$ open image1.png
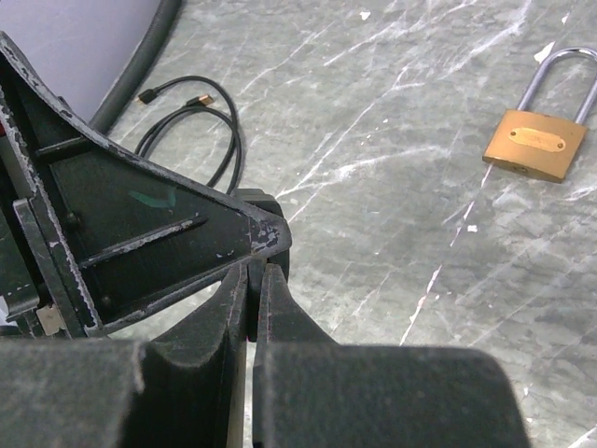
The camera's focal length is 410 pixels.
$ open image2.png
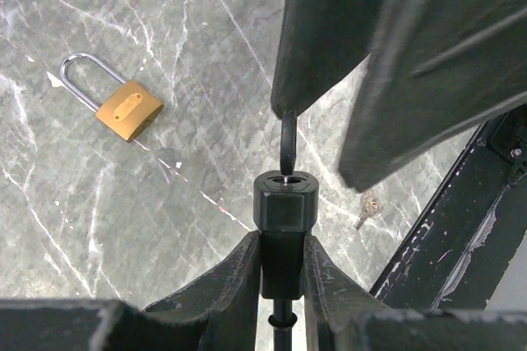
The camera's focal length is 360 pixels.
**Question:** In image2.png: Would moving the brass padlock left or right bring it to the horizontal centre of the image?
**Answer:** right

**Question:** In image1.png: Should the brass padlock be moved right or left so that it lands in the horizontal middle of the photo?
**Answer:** left

